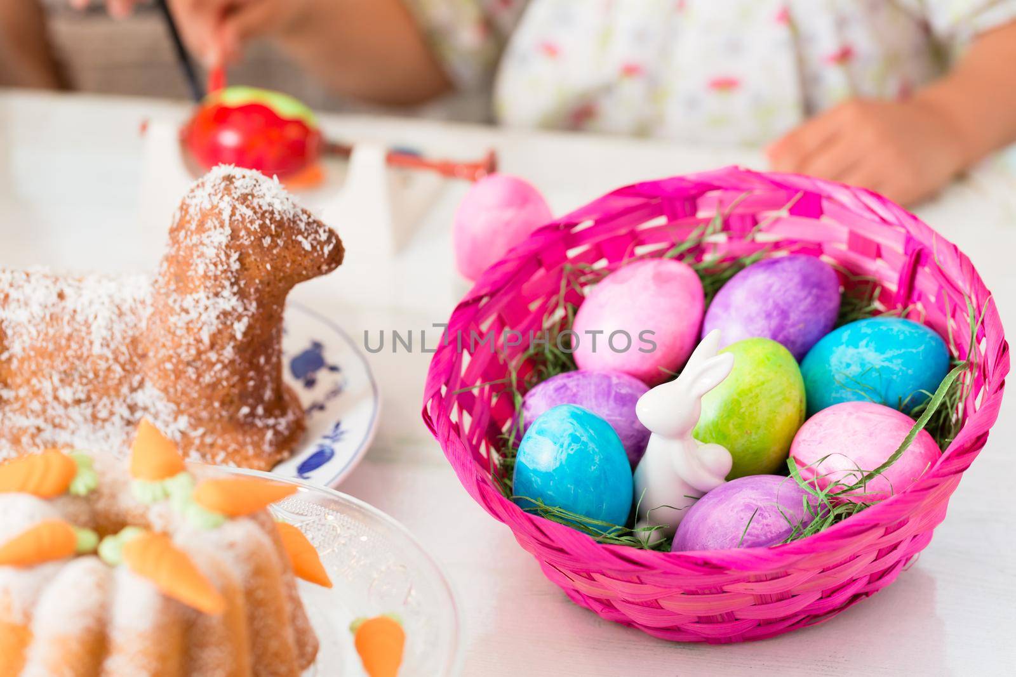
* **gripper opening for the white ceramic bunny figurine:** 4.0 cm
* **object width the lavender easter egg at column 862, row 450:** 3.7 cm
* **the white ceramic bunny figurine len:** 8.2 cm
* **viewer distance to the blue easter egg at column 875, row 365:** 55.3 cm
